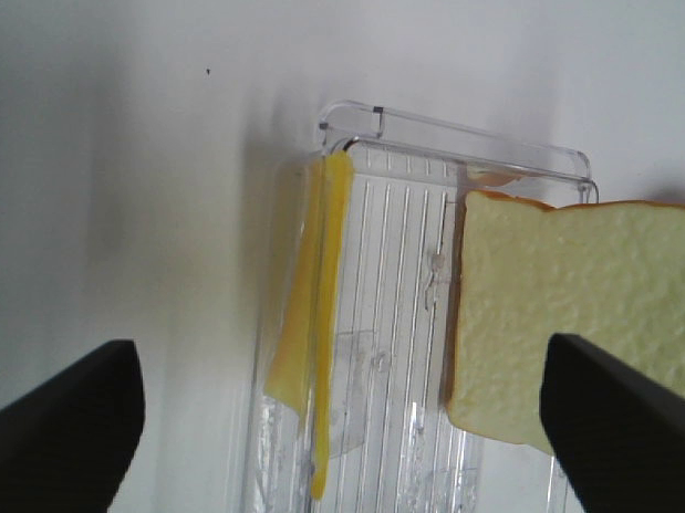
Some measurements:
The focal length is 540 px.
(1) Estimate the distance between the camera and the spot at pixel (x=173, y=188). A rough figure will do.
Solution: 0.18 m.
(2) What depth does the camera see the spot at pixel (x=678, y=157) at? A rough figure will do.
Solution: 0.37 m.
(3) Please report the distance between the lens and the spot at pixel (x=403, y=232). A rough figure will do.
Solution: 0.24 m.
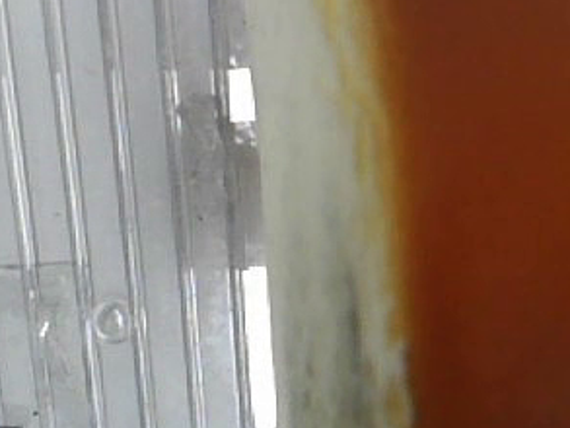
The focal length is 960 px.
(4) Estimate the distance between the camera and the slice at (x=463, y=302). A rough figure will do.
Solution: 0.07 m.
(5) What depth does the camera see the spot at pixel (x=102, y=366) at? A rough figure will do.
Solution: 0.22 m.
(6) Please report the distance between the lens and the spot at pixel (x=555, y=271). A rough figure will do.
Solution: 0.07 m.
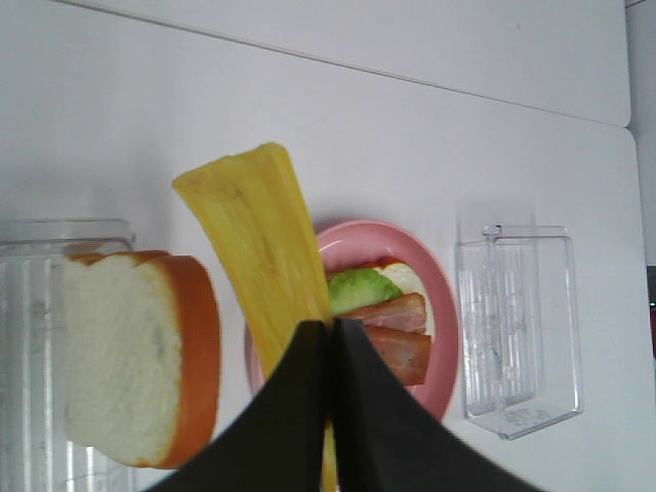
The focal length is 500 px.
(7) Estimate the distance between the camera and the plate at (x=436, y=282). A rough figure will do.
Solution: 0.46 m.
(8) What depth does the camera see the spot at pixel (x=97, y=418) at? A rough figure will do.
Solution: 0.26 m.
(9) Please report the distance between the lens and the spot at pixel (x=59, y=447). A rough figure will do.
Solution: 0.31 m.
